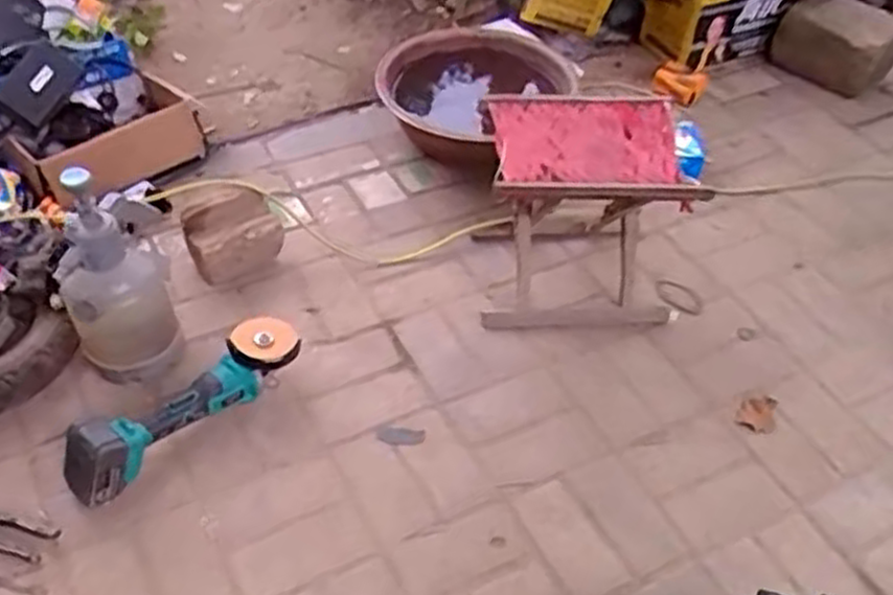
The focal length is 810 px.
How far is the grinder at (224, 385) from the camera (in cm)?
114.5
